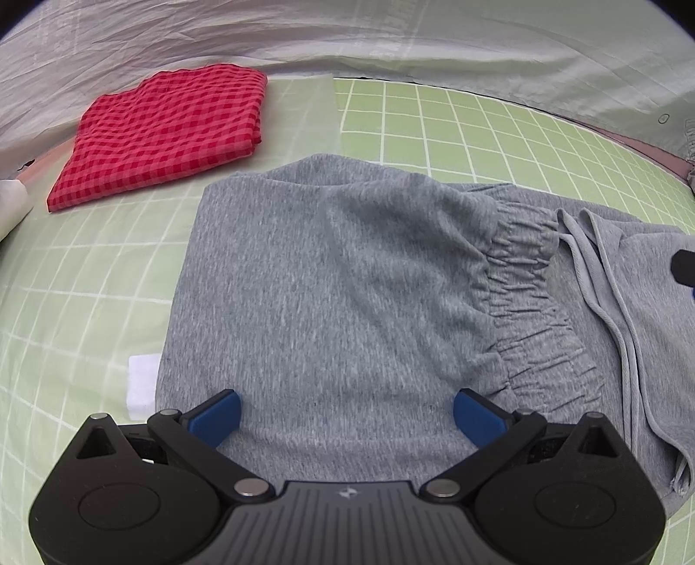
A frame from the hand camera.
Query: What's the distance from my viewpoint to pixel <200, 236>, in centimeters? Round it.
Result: 17cm.
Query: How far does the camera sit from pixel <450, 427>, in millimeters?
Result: Looks like 136mm.
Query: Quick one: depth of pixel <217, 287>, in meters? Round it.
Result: Maybe 0.16m.
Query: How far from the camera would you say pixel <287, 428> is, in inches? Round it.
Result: 5in.
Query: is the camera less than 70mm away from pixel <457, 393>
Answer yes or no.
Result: No
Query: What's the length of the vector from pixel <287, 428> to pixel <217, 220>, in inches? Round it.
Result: It's about 5in.
